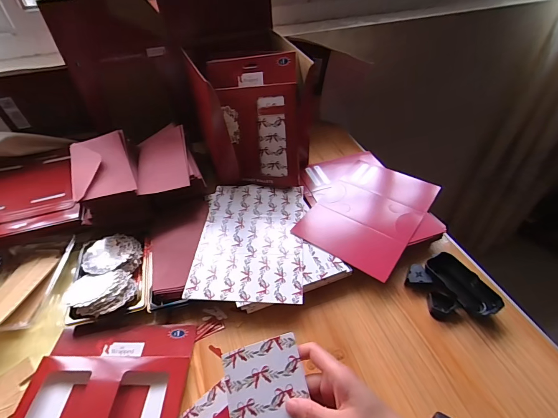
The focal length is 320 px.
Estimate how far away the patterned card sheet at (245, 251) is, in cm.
56.0
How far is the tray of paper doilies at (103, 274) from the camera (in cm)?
52.2
